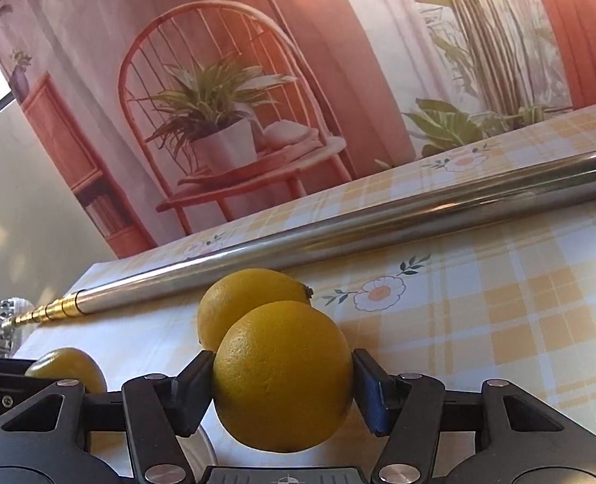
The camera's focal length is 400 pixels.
farther target (the surface at (513, 272), the surface at (317, 116)) ... The surface at (317, 116).
measured distance the surface at (317, 116) to the surface at (541, 64) ... 38.2 centimetres.
range to the surface at (227, 64) ... 63.8 centimetres.
